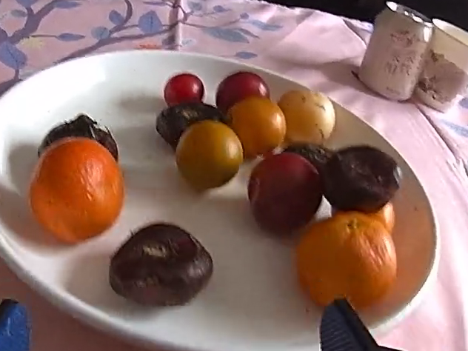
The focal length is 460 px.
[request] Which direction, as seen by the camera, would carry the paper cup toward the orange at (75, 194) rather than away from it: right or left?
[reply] left
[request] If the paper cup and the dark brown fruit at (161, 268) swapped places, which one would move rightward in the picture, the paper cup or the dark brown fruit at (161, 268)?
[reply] the dark brown fruit
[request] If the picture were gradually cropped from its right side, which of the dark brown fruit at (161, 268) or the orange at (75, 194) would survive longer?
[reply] the orange
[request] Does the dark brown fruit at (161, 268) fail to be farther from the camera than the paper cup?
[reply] yes
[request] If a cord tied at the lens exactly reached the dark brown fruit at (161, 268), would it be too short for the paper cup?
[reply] yes
